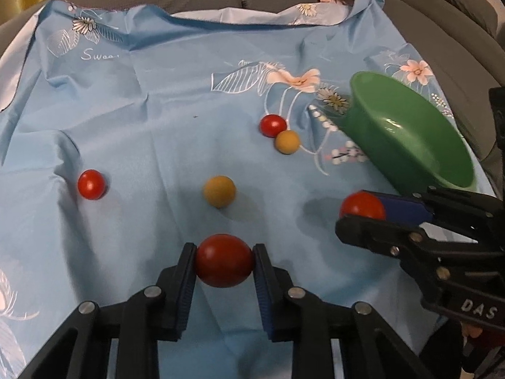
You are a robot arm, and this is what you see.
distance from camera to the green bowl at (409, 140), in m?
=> 0.255 m.
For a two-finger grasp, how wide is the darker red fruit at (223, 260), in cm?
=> Roughly 2.8 cm.
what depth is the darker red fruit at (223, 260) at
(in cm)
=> Looks like 10.1 cm.
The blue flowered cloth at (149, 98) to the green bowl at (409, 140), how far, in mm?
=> Just about 376 mm.
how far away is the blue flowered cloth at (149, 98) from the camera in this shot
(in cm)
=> It's roughly 22.6 cm from the lens.
